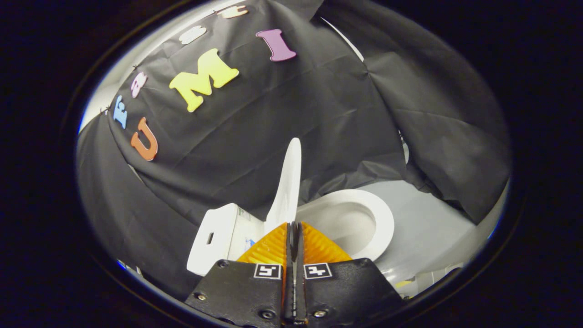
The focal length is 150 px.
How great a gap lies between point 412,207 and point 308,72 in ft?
3.742

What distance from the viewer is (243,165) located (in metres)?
0.975

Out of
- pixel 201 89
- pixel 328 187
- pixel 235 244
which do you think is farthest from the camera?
pixel 328 187

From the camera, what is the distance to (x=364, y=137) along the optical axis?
928 mm

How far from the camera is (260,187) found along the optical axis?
3.630 feet

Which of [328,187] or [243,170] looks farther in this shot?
[328,187]

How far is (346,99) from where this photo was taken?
793 mm

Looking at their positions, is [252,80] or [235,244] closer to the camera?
[235,244]

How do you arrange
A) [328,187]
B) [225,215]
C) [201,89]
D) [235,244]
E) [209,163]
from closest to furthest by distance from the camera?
[235,244]
[225,215]
[201,89]
[209,163]
[328,187]

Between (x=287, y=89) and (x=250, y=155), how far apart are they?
53.5 centimetres

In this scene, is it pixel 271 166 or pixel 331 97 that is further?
pixel 271 166

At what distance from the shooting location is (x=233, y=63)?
0.578 meters

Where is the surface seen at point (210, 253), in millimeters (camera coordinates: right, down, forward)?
(-271, 318, 320)

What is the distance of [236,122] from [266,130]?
199 millimetres

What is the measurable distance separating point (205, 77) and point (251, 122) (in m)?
0.479

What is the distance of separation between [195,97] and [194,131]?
0.854ft

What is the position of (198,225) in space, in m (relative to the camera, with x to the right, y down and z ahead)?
(-0.941, 0.661, 1.068)

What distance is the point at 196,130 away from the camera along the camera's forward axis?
29.92 inches

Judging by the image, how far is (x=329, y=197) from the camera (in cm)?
51.8

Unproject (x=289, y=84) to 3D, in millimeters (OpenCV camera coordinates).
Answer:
(-37, -554, 742)

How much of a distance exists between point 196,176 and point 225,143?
0.407 m

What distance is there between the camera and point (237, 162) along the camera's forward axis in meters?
0.950

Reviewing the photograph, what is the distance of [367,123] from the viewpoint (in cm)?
85.5
